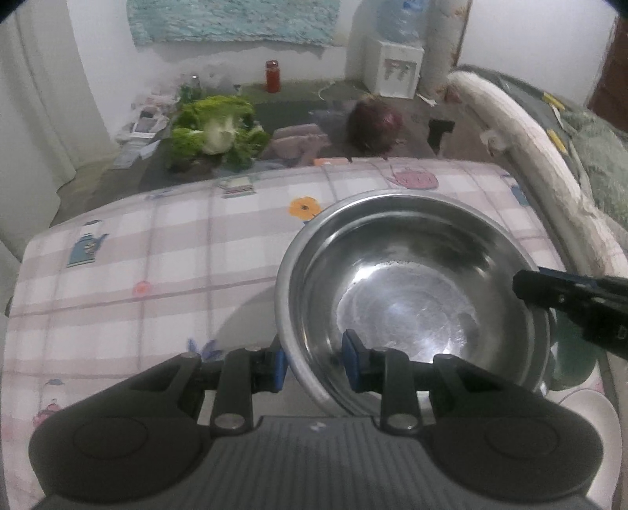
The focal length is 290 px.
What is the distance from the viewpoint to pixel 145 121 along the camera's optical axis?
1267 millimetres

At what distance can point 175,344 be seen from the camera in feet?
0.774

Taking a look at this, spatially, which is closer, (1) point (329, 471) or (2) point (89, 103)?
(1) point (329, 471)

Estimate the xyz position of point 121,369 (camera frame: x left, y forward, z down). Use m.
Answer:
(0.182, 0.217, 0.095)

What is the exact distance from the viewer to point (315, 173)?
14.48 inches

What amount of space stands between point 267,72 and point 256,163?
1.363 m

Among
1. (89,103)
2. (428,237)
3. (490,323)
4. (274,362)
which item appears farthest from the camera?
(89,103)

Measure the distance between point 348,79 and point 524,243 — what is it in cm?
178.9

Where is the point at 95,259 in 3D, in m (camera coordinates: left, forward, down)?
(0.267, 0.281, -0.010)

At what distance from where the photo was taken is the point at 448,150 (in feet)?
2.257

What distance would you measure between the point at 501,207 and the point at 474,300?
255 mm

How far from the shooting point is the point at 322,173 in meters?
0.368

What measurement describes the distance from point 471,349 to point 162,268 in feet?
0.950

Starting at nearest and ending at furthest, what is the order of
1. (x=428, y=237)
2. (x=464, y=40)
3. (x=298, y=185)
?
(x=428, y=237), (x=298, y=185), (x=464, y=40)

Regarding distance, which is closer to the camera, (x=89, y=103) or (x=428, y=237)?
(x=428, y=237)

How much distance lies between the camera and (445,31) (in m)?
1.174

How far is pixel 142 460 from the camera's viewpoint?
0.041m

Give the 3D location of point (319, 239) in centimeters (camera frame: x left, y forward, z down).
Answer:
(-0.2, 16.5, -1.6)

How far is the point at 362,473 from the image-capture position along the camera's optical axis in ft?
0.144

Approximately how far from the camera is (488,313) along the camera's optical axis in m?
0.169

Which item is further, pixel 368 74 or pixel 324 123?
pixel 368 74

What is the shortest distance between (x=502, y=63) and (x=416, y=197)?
2196mm

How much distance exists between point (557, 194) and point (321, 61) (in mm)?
1705
